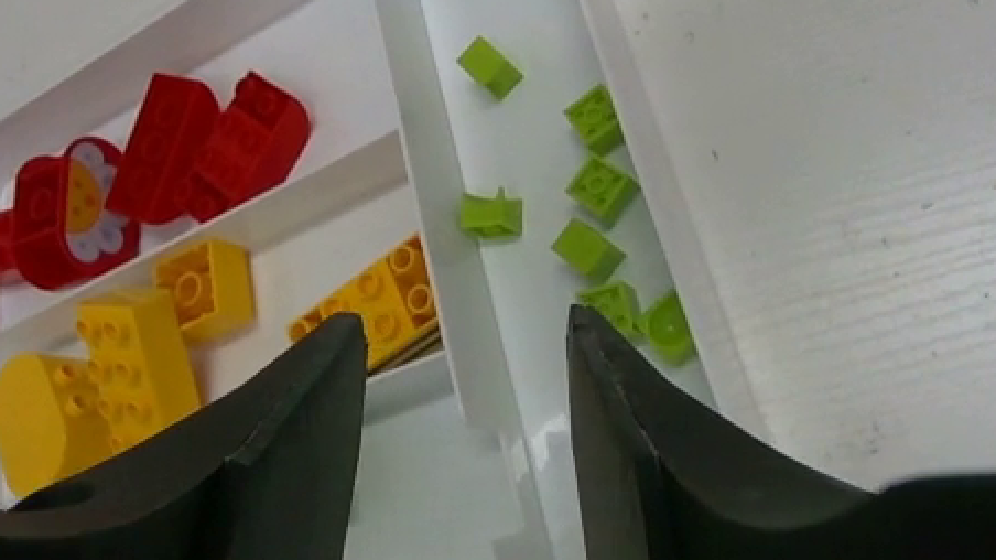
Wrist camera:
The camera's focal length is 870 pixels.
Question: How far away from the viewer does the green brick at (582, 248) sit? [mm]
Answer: Approx. 272 millimetres

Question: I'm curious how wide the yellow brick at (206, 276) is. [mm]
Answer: Approx. 31 millimetres

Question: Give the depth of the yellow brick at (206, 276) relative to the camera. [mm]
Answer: Approx. 337 millimetres

